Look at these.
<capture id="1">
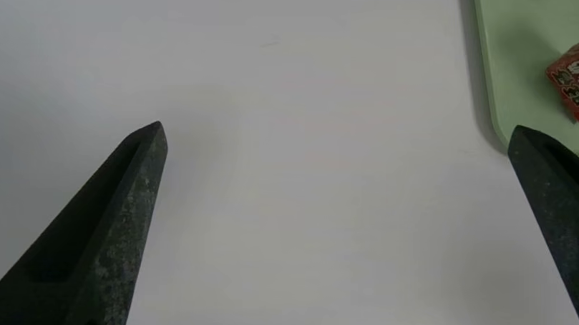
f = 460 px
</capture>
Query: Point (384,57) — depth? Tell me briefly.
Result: I'd estimate 0.317 m.
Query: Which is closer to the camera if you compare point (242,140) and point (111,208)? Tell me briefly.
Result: Should be point (111,208).
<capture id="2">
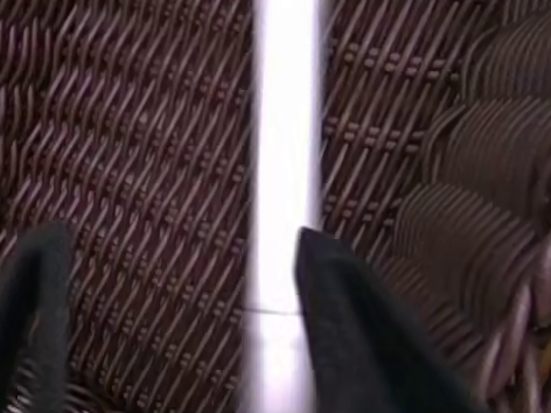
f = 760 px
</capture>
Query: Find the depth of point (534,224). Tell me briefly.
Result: Looks like 0.138 m.
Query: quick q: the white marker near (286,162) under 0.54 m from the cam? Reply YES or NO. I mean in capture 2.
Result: YES.
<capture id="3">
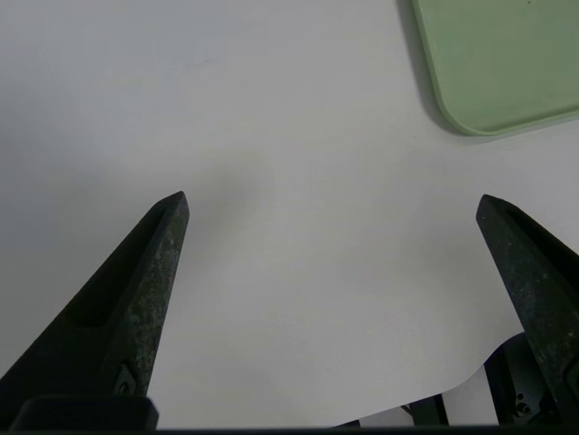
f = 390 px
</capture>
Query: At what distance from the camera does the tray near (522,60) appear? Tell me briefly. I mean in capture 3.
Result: It's 0.268 m away.
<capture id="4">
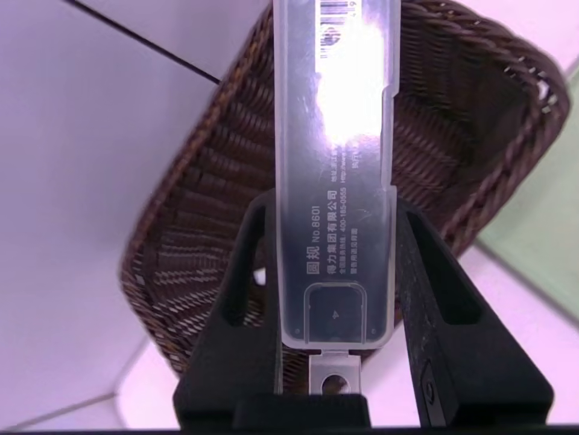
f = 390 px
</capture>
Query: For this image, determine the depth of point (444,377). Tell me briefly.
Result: Roughly 0.092 m from the viewpoint.
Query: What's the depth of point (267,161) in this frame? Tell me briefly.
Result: Around 0.345 m.
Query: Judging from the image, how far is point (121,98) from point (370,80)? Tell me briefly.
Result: They're about 0.189 m apart.
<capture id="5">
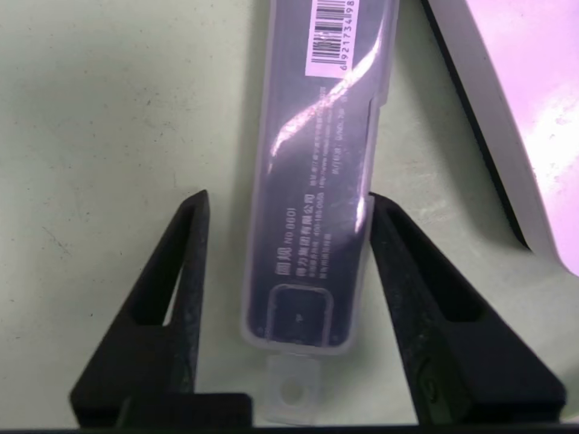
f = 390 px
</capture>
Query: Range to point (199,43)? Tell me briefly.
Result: It's roughly 0.123 m from the lens.
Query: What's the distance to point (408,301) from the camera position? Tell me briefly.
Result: Looks like 0.100 m.
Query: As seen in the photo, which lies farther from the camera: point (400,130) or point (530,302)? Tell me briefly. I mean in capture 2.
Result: Point (400,130), I'd say.
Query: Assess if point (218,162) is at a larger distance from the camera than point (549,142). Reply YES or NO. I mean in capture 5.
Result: YES.
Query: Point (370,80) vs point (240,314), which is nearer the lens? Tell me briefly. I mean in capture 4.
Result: Pretty sure it's point (240,314).
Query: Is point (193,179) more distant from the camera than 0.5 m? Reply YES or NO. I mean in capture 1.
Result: NO.
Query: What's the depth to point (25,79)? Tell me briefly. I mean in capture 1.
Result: About 0.298 m.
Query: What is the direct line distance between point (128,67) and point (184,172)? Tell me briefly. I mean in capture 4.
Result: It comes to 0.083 m.
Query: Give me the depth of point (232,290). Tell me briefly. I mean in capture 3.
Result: Maybe 0.260 m.
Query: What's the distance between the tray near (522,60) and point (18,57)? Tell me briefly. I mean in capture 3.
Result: approx 0.341 m
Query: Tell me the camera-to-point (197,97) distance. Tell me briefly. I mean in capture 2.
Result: Around 0.243 m.
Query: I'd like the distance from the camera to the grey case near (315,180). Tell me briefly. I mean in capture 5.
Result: 0.114 m or so.
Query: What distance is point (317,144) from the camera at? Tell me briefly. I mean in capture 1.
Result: 0.304 m from the camera.
